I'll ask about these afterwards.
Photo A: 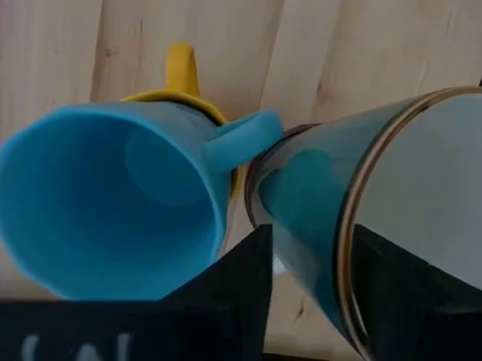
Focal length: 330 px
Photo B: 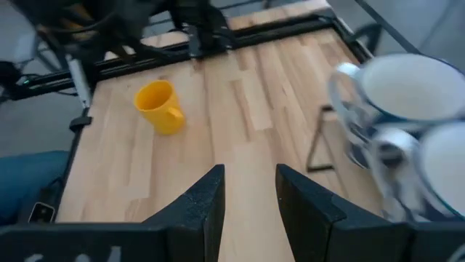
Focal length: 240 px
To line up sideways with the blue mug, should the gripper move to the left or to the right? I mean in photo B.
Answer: right
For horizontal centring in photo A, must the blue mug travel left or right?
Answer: right
